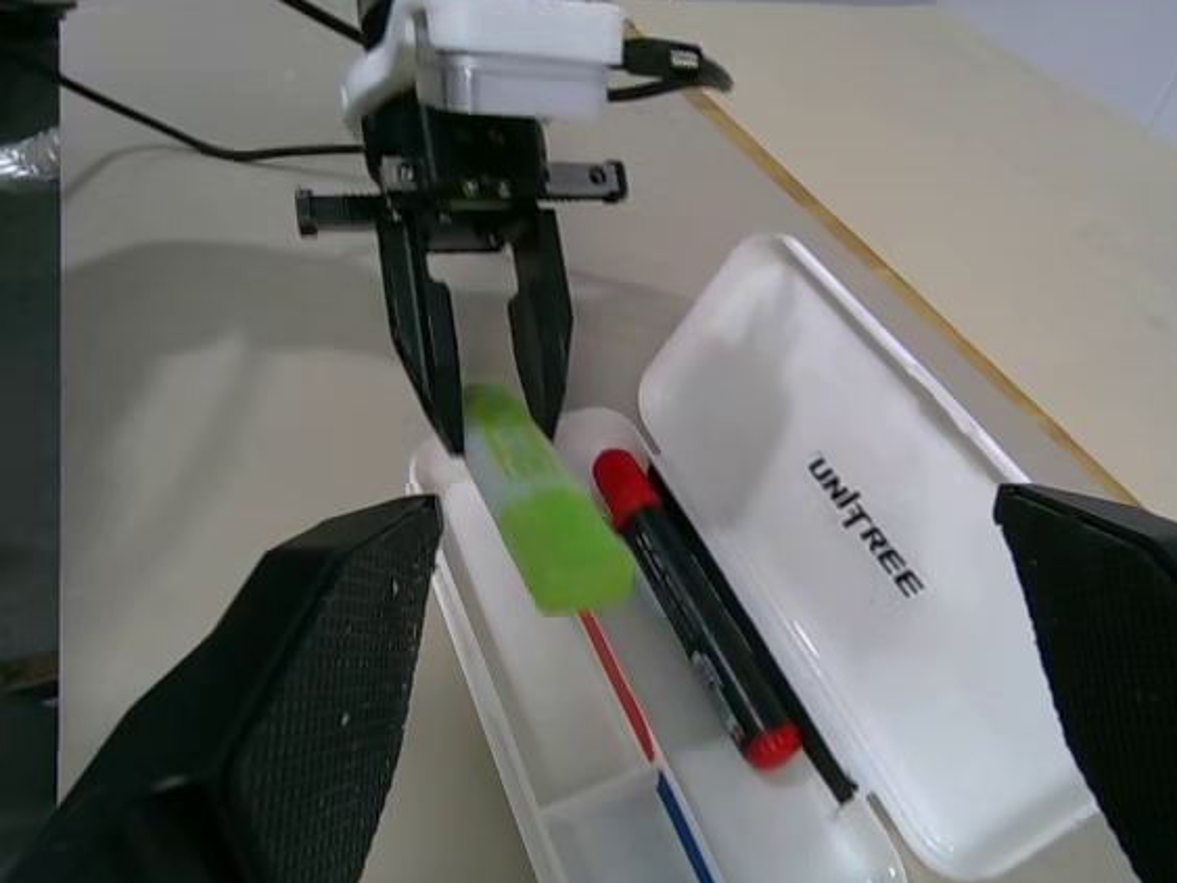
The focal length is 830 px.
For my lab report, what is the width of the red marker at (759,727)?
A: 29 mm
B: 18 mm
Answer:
B
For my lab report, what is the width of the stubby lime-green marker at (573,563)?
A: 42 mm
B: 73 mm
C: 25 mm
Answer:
C
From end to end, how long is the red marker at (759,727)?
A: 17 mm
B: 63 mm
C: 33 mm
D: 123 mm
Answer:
D
